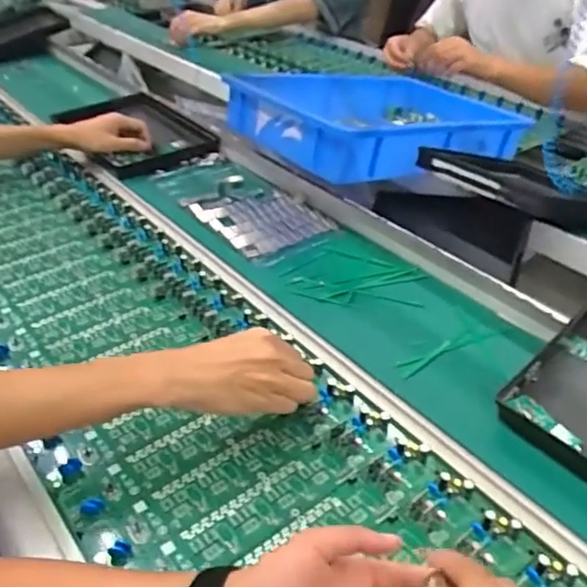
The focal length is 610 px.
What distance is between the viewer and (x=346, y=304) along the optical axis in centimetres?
73.2

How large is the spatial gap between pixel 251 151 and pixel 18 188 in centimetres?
38.7

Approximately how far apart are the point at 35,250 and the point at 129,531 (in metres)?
0.486

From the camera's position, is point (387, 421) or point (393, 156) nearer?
point (387, 421)

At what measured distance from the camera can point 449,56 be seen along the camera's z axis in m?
1.091

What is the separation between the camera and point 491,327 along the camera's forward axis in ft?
2.271

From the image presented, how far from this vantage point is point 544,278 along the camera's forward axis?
0.897 meters

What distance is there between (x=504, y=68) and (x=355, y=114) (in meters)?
0.279

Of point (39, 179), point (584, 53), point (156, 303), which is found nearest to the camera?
point (156, 303)

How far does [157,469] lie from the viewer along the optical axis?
1.788ft

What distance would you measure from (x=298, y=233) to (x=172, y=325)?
0.241 meters

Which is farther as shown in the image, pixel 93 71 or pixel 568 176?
pixel 93 71

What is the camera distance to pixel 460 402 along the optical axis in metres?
0.587

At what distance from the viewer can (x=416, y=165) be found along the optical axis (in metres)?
0.820

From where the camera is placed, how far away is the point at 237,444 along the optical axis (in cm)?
56.8

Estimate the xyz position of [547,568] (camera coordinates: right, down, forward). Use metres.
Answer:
(0.193, 0.209, 0.461)

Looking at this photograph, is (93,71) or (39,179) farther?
(93,71)

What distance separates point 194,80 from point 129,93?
18.3 centimetres

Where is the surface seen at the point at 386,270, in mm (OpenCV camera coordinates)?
(120, -30, 785)

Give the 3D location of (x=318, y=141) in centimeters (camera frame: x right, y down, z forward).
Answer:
(3.3, -20.3, 81.3)

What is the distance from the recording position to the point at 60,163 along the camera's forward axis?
1.049 m

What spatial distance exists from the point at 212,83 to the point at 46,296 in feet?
2.629

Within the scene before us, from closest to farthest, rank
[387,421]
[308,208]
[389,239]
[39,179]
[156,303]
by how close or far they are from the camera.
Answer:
[387,421] < [156,303] < [389,239] < [308,208] < [39,179]
